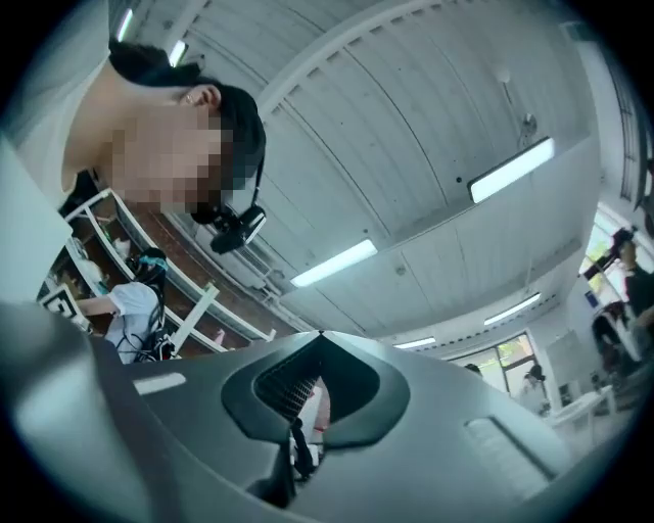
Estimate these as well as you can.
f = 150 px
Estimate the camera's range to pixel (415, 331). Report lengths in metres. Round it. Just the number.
2.6
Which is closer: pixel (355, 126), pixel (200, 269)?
pixel (355, 126)
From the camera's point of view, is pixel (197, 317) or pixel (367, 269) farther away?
pixel (367, 269)
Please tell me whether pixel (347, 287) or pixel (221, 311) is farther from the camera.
pixel (347, 287)
